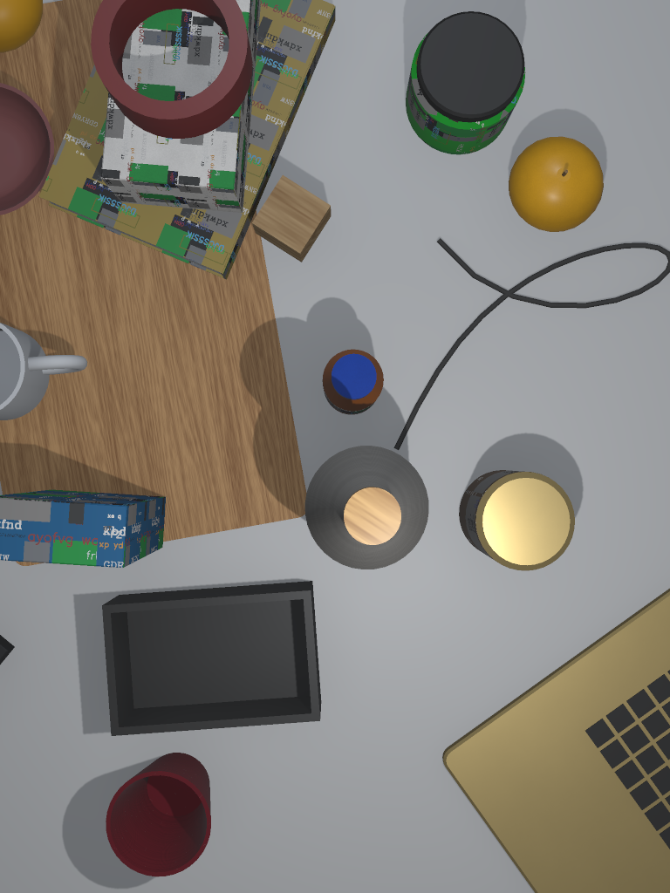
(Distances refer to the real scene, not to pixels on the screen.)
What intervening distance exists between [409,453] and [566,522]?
16.3 cm

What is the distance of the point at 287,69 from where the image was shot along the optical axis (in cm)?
92.3

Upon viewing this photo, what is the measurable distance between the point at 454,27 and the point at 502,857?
60.7 cm

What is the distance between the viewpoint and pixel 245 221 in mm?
925

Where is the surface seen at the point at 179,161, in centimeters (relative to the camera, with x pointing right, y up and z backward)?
(-10.4, 19.1, -84.1)

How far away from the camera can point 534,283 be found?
95.4 cm

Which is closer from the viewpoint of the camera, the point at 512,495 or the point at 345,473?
the point at 345,473

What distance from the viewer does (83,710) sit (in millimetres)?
951

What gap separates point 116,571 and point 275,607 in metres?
0.124

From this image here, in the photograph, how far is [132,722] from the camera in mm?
896

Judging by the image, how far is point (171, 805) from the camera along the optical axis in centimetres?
94.7

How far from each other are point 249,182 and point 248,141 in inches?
1.15

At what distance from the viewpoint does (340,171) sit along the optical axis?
3.134 feet

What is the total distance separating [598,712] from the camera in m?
0.939

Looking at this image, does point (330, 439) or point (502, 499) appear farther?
point (330, 439)

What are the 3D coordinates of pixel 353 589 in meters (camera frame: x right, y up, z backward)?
(0.014, -0.108, -0.952)

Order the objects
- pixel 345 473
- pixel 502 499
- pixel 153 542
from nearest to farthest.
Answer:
pixel 345 473, pixel 502 499, pixel 153 542

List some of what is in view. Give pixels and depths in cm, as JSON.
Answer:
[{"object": "cube", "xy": [291, 218], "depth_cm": 91.2}]
